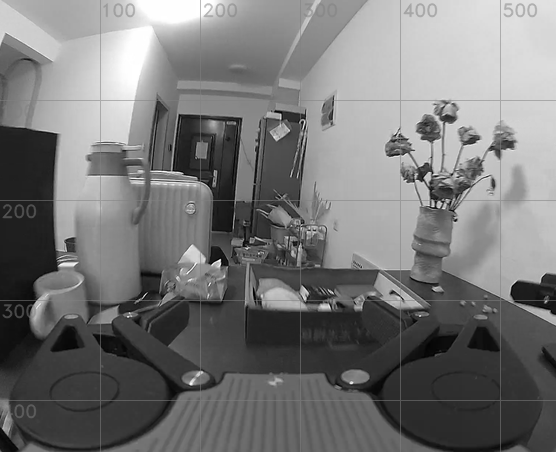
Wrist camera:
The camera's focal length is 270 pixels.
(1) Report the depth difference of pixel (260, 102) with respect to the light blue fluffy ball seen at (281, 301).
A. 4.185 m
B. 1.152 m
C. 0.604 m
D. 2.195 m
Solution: A
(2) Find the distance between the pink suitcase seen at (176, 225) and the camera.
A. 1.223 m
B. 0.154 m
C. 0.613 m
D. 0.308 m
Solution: C
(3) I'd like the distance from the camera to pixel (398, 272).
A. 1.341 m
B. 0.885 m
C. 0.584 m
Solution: B
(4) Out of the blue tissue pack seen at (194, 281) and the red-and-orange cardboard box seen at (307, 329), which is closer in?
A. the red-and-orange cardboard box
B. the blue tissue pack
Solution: A
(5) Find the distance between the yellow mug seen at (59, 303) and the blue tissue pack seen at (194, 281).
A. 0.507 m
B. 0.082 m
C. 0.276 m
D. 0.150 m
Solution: C
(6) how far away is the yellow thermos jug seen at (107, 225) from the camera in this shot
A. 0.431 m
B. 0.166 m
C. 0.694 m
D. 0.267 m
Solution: A
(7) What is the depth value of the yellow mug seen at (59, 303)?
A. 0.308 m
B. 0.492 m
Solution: A
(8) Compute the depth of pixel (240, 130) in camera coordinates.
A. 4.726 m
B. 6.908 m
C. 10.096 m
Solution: A
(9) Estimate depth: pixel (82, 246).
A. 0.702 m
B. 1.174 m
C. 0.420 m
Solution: C
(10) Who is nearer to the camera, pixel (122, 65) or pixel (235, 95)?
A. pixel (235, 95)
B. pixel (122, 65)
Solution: B
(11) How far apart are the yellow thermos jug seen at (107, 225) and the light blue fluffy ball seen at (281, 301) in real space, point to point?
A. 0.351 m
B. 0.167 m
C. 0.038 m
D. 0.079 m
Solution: A
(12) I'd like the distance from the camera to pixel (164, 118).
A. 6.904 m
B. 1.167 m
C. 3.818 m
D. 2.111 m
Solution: C
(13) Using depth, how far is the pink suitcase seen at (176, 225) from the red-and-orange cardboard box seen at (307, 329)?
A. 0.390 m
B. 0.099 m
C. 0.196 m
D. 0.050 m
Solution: A
